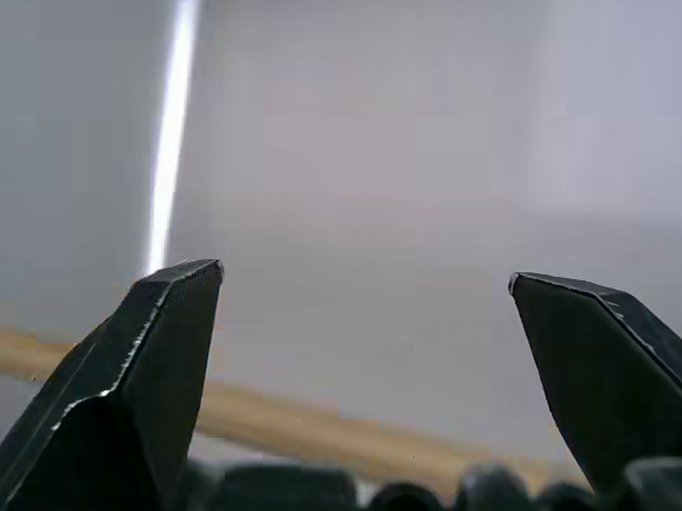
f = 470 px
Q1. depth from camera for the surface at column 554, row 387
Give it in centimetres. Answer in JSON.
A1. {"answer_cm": 8.7}

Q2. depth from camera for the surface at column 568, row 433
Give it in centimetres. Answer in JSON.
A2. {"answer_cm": 8.2}

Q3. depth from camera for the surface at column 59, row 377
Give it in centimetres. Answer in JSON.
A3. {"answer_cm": 6.0}

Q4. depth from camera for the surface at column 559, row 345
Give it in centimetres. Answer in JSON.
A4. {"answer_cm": 8.5}

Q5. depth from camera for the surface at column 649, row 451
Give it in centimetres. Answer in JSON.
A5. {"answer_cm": 6.4}

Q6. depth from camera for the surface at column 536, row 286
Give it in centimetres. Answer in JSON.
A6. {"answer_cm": 9.5}

